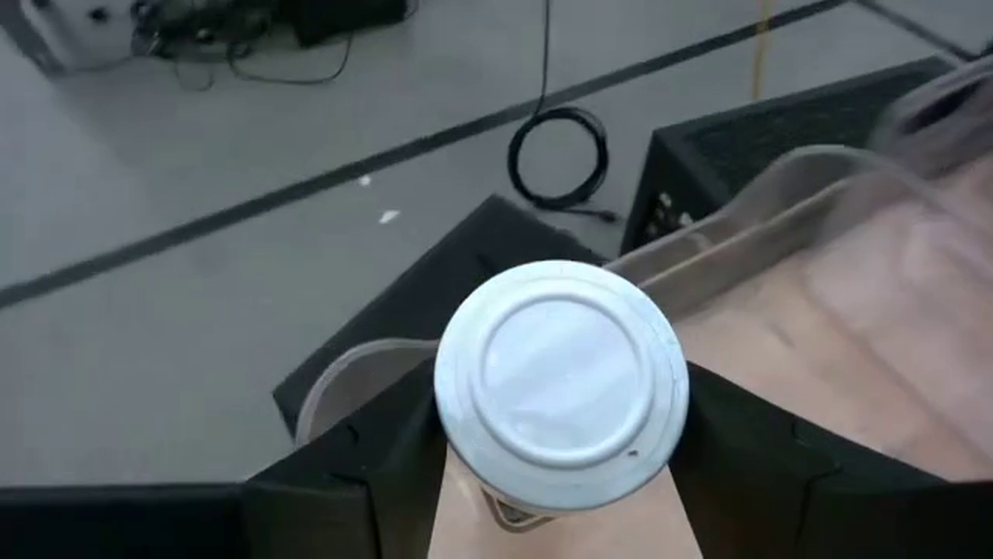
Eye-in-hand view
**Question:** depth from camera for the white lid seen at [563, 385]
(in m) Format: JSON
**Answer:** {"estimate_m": 0.090}

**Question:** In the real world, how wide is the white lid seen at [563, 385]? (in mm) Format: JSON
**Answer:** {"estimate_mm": 45}

